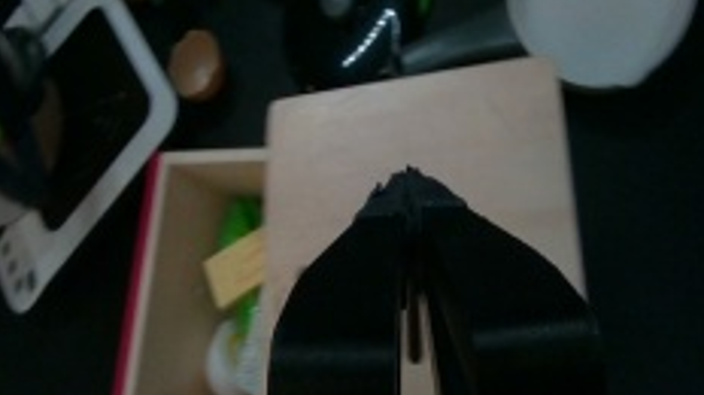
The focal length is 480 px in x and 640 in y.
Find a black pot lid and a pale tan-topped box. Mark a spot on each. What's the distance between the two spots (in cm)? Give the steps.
Black pot lid: at (353, 7), depth ≈ 36.3 cm
Pale tan-topped box: at (171, 323), depth ≈ 28.9 cm
Difference across the image ≈ 19.1 cm
Depth difference = 36.3 - 28.9 = 7.4 cm
Straight-line distance = √(difference across the image² + depth difference²) = √(19.1² + 7.4²) = 20.5 cm
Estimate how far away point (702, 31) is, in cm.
32.8
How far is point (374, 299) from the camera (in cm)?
8.2
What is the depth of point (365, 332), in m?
0.075
